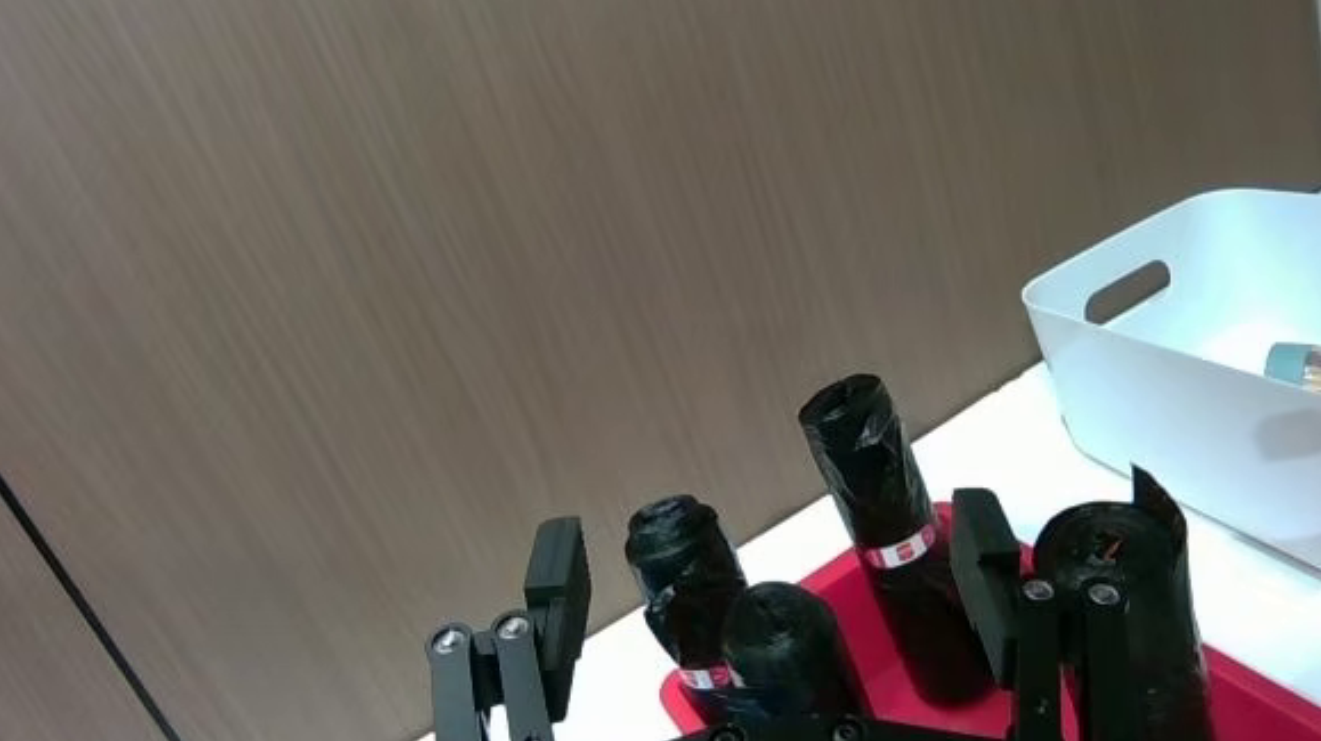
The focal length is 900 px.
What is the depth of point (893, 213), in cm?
63.1
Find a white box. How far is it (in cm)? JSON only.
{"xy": [1166, 393], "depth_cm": 46.8}
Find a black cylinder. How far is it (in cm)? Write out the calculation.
Pixel: (852, 422)
Edge pixels: (833, 383), (967, 700)
Span in the image = sqrt((967 - 833)^2 + (700 - 383)^2) = 344 px
Real span ≈ 16.0 cm
Distance from the camera = focal length * real span / span in the image = 900 * 16.0 / 344 = 41.9 cm
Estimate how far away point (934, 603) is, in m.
0.406
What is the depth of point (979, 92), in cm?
65.0
